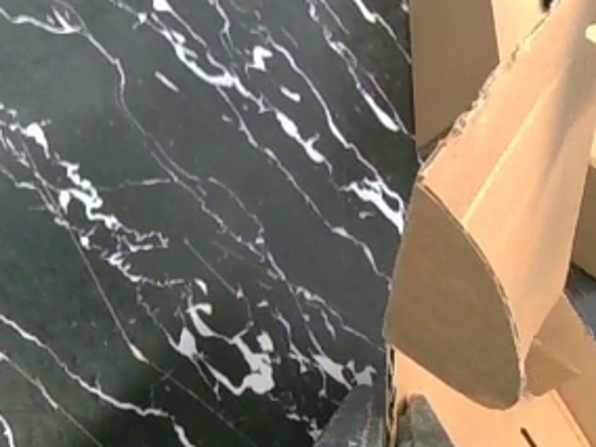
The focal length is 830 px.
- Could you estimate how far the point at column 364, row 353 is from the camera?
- roughly 13.1 in
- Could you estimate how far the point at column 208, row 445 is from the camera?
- roughly 10.3 in
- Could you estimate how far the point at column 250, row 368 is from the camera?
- roughly 11.3 in
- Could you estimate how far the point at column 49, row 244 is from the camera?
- roughly 10.2 in
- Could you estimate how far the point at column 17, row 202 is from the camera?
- roughly 10.2 in
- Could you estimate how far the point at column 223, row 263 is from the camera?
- roughly 11.9 in
